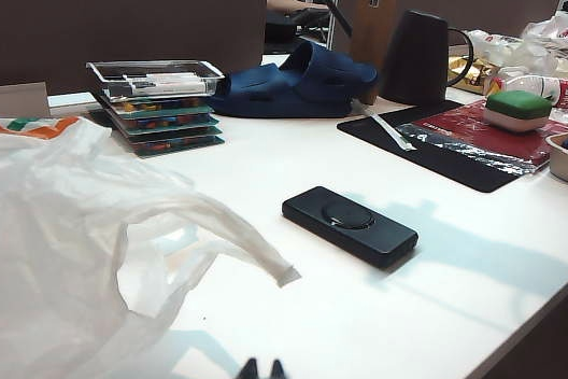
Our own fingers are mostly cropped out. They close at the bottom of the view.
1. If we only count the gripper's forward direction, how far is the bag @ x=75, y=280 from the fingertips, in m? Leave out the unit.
0.130
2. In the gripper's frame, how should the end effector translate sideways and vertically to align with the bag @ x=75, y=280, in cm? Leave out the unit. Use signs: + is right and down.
(-11.2, 8.7)
